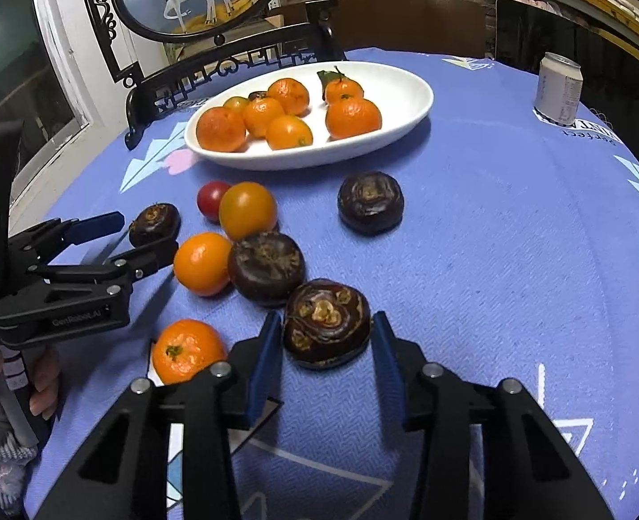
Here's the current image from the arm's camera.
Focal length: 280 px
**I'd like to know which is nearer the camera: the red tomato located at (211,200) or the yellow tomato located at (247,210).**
The yellow tomato.

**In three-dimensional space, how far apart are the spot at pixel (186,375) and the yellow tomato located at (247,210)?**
9.4 centimeters.

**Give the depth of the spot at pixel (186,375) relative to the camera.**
10.1 centimeters.

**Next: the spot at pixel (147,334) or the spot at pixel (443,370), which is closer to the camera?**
The spot at pixel (443,370).

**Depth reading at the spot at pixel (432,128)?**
22.7 centimeters.

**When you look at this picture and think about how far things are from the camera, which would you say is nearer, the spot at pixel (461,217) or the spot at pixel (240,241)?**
The spot at pixel (240,241).

